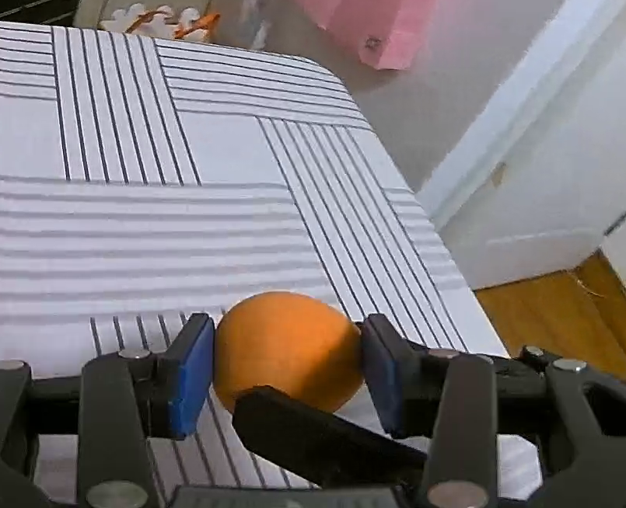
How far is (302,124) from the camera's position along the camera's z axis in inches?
14.97

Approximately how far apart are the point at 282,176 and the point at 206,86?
0.08m

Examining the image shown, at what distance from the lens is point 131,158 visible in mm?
291

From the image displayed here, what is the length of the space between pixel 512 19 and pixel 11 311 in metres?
0.78

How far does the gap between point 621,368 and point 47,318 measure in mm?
1712

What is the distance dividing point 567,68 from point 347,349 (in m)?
0.83

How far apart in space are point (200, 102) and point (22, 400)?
0.29m

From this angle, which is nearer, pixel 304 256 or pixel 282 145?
pixel 304 256

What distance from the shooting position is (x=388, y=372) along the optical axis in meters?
0.12

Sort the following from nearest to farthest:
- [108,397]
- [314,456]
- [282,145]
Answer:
1. [108,397]
2. [314,456]
3. [282,145]

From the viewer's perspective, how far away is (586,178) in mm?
1154

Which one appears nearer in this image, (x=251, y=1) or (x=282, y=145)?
(x=282, y=145)

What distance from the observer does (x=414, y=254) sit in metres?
0.35

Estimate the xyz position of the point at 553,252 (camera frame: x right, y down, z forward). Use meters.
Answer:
(0.650, 0.006, 1.480)

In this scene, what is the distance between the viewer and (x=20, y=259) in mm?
225

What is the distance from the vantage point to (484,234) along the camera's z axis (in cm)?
114.5

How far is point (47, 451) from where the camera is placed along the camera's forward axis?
18.4cm

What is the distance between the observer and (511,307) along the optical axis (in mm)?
1470

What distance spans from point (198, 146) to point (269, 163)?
4.4 cm

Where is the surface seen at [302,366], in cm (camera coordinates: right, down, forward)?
(-0.2, 2.9, 15.0)

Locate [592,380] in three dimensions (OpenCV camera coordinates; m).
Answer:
(0.052, 0.025, 0.098)

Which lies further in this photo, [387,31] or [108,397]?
[387,31]

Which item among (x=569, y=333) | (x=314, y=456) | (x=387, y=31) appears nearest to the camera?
(x=314, y=456)
